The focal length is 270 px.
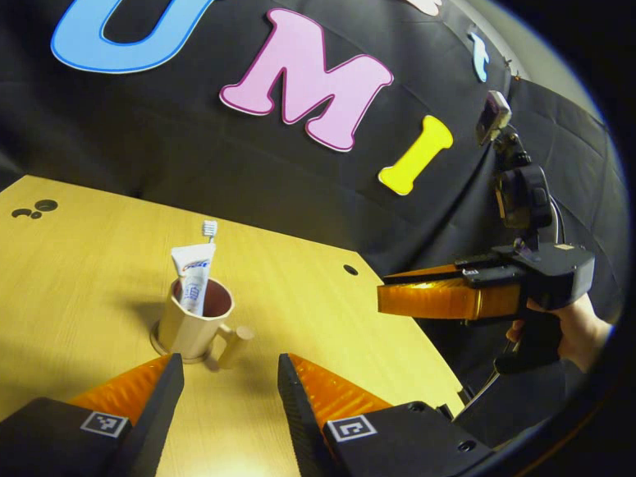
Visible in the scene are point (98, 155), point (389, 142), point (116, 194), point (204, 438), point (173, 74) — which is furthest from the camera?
point (389, 142)

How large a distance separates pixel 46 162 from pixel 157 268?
43.4 centimetres

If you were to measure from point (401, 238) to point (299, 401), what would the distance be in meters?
0.96

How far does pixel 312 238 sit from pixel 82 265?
660 millimetres

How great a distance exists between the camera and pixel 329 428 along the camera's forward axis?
69 mm

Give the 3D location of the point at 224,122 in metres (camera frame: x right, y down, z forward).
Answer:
(-0.181, -0.283, 0.484)

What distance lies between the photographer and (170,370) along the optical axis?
101 mm

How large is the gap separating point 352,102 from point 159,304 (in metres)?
0.63

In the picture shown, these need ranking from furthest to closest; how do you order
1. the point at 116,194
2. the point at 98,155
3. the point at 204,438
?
the point at 116,194
the point at 98,155
the point at 204,438

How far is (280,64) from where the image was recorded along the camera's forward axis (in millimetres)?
434

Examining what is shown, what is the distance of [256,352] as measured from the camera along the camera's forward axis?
1.143 ft

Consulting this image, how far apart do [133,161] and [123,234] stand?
0.21m

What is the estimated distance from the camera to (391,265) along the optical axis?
1033 mm

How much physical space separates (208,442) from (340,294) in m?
0.49

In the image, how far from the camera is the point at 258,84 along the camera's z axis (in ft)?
1.47

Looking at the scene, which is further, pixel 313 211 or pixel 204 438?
pixel 313 211

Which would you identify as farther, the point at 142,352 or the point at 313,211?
the point at 313,211

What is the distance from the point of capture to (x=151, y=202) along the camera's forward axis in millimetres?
561

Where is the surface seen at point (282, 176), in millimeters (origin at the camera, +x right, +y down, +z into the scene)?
(-83, -176, 645)

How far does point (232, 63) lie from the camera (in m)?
0.39

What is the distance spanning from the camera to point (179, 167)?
0.52 meters

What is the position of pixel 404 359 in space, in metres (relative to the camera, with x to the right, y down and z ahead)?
(0.219, 0.299, 0.524)

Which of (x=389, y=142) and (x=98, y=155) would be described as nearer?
(x=98, y=155)
